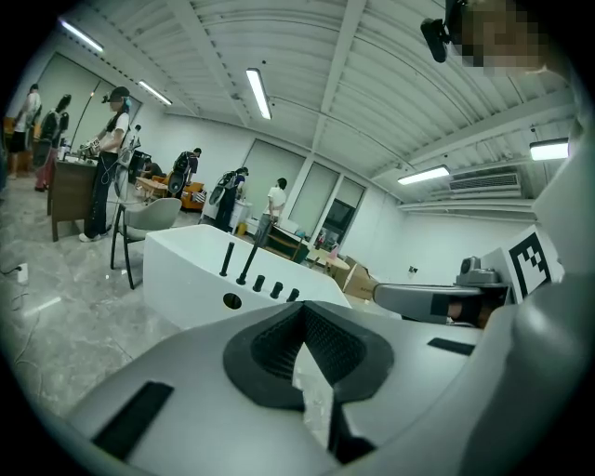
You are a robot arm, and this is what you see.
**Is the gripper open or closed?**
It appears to be open.

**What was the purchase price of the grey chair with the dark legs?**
The price of the chair cannot be determined from the photo.

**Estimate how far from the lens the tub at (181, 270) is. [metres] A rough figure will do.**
About 0.7 m

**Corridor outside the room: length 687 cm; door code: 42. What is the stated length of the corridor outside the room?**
The stated length of the corridor is 687 cm.

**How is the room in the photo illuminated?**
By bright ceiling strip lights.

